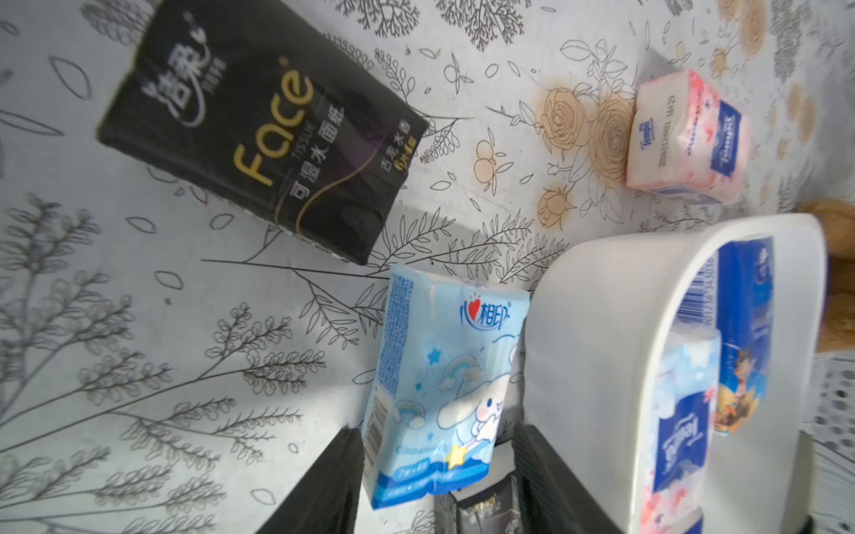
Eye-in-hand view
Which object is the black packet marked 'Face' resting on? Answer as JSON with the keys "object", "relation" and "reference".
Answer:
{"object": "black packet marked 'Face'", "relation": "on", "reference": "white surface with a leaf and flower pattern"}
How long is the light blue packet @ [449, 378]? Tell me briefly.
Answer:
The object referred to as the light blue packet @ [449, 378] is roughly 7 centimeters long.
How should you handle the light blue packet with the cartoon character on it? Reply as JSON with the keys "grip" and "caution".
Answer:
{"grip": "close the fingers gently on its two sides", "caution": "it is soft, so avoid squeezing hard or tearing the wrapper"}
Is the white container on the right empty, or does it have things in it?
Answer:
It has things in it
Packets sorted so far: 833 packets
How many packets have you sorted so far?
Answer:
I have sorted 833 packets so far.
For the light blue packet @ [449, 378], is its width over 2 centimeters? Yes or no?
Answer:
Yes
